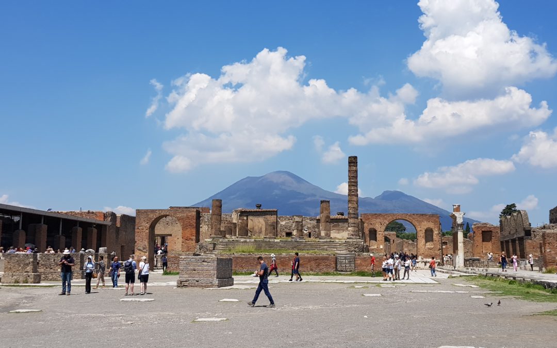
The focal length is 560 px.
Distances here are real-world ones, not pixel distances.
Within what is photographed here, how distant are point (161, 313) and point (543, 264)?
29.0 metres

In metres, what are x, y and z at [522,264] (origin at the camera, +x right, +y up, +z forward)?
(16.96, -6.32, 39.19)

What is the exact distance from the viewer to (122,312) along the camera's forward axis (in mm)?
12352

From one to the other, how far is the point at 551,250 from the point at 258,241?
1778 centimetres

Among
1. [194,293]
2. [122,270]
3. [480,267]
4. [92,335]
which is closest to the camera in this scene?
[92,335]

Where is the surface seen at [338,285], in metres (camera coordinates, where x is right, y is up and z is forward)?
(2.23, -4.19, 21.08)

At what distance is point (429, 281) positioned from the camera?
24.8 meters

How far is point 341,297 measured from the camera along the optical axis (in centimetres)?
1600

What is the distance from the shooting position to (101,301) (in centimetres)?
1525

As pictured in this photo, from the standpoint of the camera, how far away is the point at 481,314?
11.7m

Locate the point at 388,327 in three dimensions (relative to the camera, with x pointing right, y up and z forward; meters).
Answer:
(1.89, -2.64, 9.68)

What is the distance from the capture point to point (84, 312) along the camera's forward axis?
41.3 ft

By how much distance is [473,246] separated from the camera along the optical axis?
5688cm

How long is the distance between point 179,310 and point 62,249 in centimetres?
2628

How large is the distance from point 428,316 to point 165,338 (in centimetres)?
547

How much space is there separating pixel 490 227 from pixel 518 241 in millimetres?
9839

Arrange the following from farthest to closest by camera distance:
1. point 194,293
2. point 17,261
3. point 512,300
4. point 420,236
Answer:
point 420,236, point 17,261, point 194,293, point 512,300

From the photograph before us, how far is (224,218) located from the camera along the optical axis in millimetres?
55688

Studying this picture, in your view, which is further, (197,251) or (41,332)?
(197,251)

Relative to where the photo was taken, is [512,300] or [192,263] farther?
[192,263]

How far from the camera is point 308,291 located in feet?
60.3

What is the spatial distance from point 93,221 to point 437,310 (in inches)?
1403

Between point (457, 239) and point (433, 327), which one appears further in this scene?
point (457, 239)
